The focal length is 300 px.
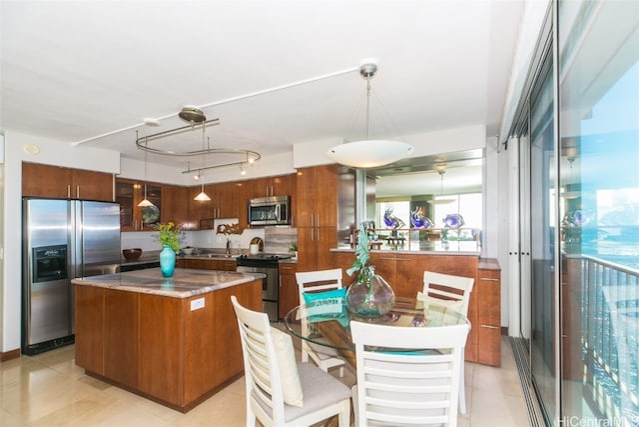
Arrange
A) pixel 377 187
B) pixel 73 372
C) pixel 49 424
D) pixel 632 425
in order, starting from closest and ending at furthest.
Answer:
pixel 632 425, pixel 49 424, pixel 73 372, pixel 377 187

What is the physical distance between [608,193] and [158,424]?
2.83 meters

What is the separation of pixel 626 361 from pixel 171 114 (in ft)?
11.5

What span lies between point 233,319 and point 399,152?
6.36ft

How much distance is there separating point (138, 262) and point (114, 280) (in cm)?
205

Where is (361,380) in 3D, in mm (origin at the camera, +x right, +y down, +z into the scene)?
(181, 711, 1289)

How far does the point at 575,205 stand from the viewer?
4.70 feet

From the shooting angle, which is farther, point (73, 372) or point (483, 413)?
point (73, 372)

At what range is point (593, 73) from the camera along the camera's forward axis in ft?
4.09

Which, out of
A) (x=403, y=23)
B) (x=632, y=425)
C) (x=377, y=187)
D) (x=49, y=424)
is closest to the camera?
(x=632, y=425)

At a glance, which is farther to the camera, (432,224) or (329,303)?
(432,224)

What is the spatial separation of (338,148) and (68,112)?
9.00 ft

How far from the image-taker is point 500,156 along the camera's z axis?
3.79m

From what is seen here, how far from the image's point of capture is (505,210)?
3717 millimetres

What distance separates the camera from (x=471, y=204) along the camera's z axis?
3855 millimetres

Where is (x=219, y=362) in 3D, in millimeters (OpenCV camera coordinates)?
(-824, 1222, 2484)

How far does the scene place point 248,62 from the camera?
6.75 ft

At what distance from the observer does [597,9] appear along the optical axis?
114 centimetres

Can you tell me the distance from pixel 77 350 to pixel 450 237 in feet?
14.0

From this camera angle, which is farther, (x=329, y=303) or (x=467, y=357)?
(x=467, y=357)

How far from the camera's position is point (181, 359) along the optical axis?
2.19 metres

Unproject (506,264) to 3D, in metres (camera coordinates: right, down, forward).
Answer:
(2.29, 0.62, 3.71)

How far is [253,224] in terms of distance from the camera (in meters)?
4.98
